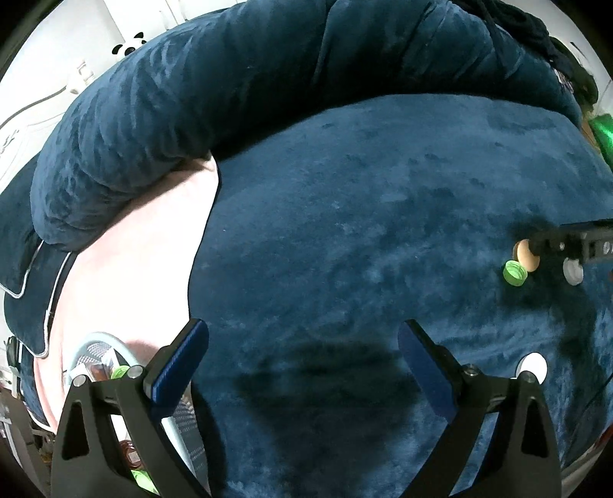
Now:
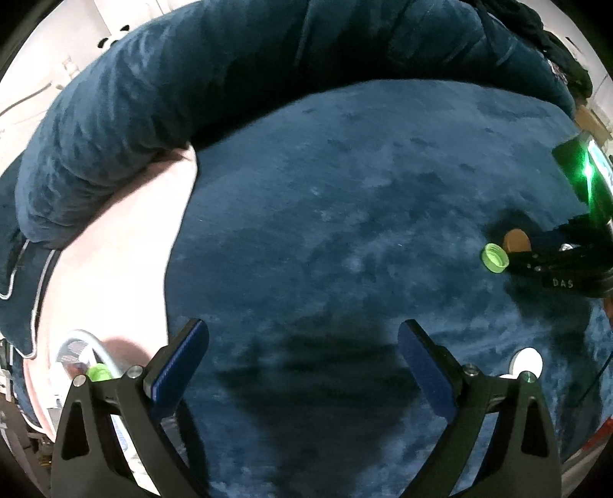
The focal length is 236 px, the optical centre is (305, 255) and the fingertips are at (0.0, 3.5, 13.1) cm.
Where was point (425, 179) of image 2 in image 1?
[438, 195]
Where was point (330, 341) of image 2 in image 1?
[351, 347]
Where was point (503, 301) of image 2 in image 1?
[510, 309]
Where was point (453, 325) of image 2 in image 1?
[464, 332]
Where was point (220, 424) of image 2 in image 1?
[242, 426]
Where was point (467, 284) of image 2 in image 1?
[478, 294]
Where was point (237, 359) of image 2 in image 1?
[261, 364]
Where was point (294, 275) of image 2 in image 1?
[317, 285]
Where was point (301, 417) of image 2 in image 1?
[310, 418]
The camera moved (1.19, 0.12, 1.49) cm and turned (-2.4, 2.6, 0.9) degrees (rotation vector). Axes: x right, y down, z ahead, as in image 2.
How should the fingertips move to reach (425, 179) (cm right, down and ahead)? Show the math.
Match in image 1: (438, 195)
Lens distortion: too large to triangulate
Depth ≈ 24.3 cm
Right of the camera ≈ 14.1 cm
Down from the camera ≈ -8.9 cm
Offset = (right, down, depth) − fingertips = (14.1, -8.9, 24.3) − (0.0, 3.5, 13.1) = (14.1, -12.4, 11.2) cm
Between the fingers? no
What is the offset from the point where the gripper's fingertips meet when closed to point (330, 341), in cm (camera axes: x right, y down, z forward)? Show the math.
Match in image 1: (351, 347)
Lens distortion: too large to triangulate
Depth ≈ 18.8 cm
Right of the camera ≈ 2.1 cm
Down from the camera ≈ 7.2 cm
Offset = (right, down, depth) − fingertips = (2.1, 7.2, 18.8) − (0.0, 3.5, 13.1) = (2.1, 3.7, 5.7) cm
Between the fingers? no
